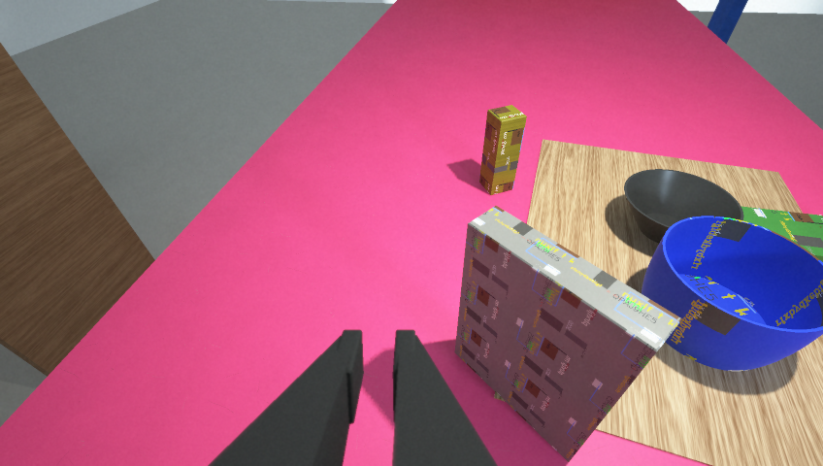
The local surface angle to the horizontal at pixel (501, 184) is 90 degrees.
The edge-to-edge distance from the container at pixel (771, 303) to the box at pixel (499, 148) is 19.6 centimeters.
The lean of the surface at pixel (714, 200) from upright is 32 degrees.
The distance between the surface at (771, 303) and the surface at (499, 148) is 31.4 centimeters.
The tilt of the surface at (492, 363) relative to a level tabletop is 90 degrees.
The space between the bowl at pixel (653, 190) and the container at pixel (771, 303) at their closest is 0.5 centimeters.
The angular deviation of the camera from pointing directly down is 47 degrees.
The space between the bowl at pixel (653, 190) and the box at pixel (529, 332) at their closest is 22.1 centimeters.
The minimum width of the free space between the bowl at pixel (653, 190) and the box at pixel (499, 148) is 12.9 centimeters.
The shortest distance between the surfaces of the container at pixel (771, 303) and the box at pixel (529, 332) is 11.8 centimeters.
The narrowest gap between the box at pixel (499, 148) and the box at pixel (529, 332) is 22.5 centimeters.
